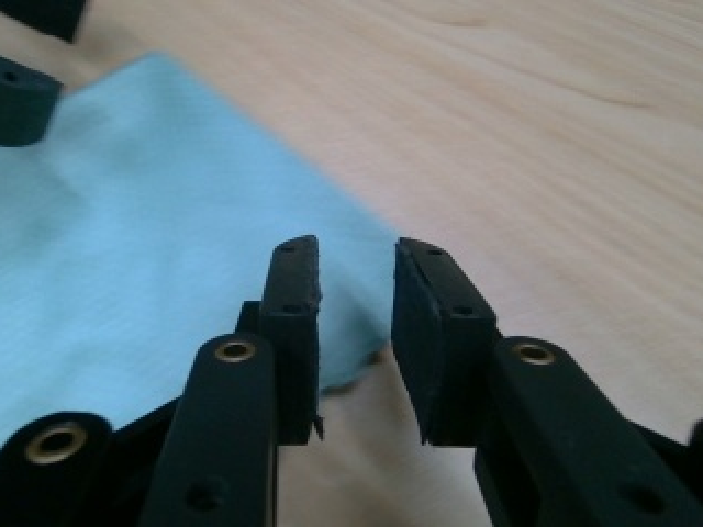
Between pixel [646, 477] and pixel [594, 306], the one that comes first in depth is pixel [646, 477].
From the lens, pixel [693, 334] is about 12.5 centimetres away.
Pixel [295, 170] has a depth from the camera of 14.7 centimetres.
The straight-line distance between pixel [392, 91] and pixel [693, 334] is 11.2 centimetres.
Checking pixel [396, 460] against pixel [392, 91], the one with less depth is pixel [396, 460].
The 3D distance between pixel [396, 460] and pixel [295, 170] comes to 8.7 centimetres.
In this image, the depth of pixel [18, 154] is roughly 14.8 centimetres.
